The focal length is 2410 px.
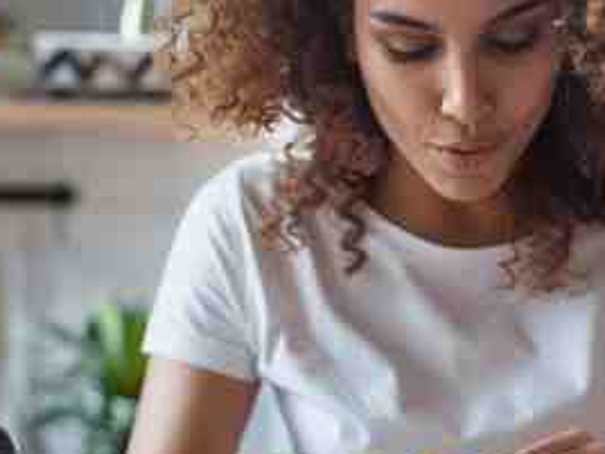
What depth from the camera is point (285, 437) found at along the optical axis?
2227 millimetres

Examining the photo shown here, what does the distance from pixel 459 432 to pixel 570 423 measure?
9cm

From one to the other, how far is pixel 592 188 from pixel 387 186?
182 millimetres

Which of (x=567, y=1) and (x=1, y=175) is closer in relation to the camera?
(x=567, y=1)

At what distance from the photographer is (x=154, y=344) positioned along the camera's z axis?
6.90 ft

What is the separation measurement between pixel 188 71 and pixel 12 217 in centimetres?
187

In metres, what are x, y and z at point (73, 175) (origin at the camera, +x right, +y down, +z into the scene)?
(-0.38, -0.09, 4.04)

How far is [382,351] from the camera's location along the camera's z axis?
6.75ft

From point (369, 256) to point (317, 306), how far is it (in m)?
0.06

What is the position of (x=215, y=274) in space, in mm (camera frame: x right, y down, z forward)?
(-75, 41, 2094)

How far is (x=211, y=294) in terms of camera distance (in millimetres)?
2092

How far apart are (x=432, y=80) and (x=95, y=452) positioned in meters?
1.96

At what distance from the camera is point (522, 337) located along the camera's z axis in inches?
81.3

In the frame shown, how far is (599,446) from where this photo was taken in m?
1.64

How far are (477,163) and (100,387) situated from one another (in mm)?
1956

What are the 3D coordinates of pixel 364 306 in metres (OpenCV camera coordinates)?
(0.05, 0.07, 2.09)

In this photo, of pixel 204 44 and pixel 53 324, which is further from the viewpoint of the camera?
pixel 53 324

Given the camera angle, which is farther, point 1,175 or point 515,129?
point 1,175

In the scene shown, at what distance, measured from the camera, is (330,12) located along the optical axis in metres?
2.17

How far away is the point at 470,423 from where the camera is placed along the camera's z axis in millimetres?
2008

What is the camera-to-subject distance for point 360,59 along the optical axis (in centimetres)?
208
